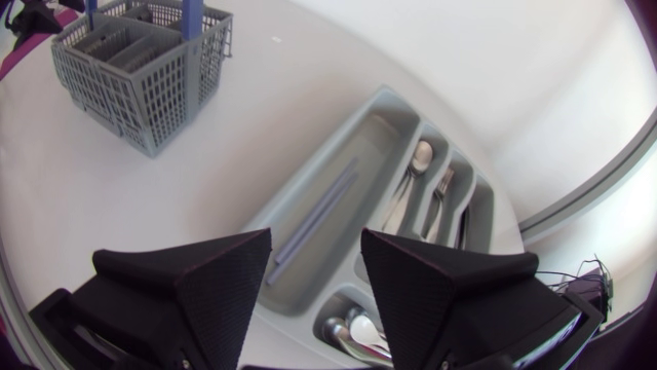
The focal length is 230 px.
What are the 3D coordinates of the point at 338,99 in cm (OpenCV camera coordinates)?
(3.2, -12.5, 38.1)

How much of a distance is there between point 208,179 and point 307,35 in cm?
42.4

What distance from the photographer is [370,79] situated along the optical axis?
46.5 centimetres

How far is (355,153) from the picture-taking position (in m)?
0.324

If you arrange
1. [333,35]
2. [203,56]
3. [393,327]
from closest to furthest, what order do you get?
1. [393,327]
2. [203,56]
3. [333,35]

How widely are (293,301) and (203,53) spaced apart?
262 millimetres

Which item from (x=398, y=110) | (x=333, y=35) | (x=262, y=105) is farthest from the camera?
(x=333, y=35)

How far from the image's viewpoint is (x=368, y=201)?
266 mm

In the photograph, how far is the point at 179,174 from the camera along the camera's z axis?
0.714ft

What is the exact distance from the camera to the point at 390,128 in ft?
1.244

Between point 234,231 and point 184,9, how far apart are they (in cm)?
21.0

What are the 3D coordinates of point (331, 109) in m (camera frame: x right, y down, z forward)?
(0.019, -0.100, 0.359)

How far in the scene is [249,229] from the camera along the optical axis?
18.2 centimetres

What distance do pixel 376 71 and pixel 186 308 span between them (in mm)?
554

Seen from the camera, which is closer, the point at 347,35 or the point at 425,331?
the point at 425,331

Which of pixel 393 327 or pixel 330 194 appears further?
pixel 330 194

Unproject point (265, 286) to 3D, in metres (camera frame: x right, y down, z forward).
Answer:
(-0.049, 0.104, 0.193)

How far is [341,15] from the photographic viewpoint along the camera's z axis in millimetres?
577

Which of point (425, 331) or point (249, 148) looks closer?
point (425, 331)

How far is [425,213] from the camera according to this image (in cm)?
28.4

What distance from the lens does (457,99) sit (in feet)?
1.854

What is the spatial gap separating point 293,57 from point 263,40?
3.00 inches

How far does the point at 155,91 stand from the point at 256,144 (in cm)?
13.6
